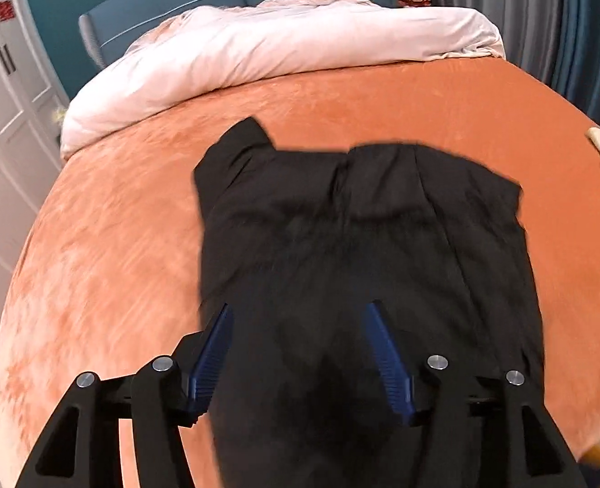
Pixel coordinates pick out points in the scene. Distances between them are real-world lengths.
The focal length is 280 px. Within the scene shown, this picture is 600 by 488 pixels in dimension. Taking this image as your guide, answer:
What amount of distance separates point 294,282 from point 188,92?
2.451 feet

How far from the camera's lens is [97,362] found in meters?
0.276

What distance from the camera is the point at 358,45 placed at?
25.17 inches

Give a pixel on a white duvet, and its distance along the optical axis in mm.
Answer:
(281, 48), 636 mm

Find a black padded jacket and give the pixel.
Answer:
[358,242]

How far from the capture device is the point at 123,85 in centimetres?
64.3

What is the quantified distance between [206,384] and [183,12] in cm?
169.3

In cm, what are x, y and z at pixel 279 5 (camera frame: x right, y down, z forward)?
(-9.8, -113.2, 96.7)

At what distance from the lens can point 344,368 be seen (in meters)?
0.207

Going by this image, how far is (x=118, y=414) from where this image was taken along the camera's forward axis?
0.061 metres

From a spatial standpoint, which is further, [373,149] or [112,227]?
[112,227]

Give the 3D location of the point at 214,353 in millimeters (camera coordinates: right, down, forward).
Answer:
(-31, 40, 93)

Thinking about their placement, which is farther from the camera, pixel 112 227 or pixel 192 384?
pixel 112 227

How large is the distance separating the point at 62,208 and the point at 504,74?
138.4 centimetres

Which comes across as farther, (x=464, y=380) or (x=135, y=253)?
(x=135, y=253)

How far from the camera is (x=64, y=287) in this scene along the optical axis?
36.4cm

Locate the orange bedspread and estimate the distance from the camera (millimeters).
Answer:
(118, 251), 391 millimeters

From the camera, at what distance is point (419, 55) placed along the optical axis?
2.237ft

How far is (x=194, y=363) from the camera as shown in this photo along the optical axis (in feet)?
0.262

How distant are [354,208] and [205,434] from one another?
285mm
